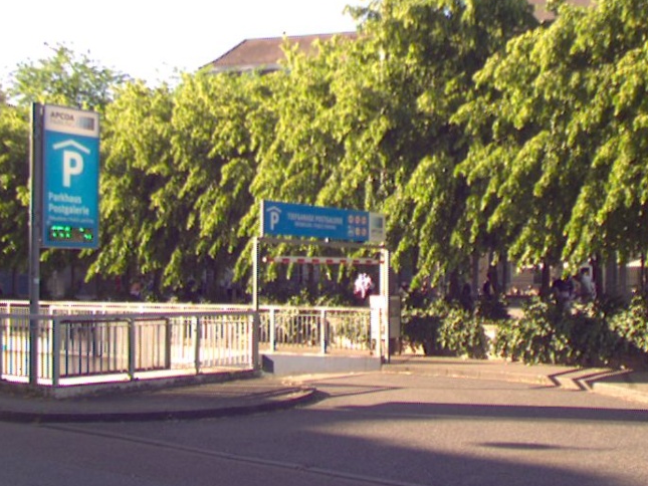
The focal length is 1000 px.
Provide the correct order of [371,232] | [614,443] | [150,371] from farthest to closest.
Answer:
1. [371,232]
2. [150,371]
3. [614,443]

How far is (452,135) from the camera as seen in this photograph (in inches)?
775

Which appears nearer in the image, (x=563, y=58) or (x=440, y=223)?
(x=563, y=58)

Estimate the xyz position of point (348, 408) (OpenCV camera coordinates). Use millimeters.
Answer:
(317, 2103, 13105)

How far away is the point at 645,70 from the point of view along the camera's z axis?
15.5 m

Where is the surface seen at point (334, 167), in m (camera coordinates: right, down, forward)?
(0.21, -1.63, 22.23)

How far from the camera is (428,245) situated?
19.9 m

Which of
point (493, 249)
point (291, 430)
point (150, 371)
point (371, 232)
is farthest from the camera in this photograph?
point (493, 249)

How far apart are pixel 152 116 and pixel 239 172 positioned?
5483mm

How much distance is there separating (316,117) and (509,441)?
45.7 feet

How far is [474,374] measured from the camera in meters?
17.8

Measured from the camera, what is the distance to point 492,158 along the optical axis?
1779 cm

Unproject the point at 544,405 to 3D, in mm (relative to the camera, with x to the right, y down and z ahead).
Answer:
(2902, 2083, 13314)

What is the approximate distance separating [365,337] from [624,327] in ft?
23.1

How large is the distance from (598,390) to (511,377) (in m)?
2.39

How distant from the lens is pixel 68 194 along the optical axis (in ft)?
47.2

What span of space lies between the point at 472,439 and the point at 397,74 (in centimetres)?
1139

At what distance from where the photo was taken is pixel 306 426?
11703mm

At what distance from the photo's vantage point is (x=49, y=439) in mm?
10792

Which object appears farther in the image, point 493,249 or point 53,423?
point 493,249

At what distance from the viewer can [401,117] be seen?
64.5 ft

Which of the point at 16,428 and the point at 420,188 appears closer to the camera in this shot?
the point at 16,428

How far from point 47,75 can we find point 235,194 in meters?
29.5
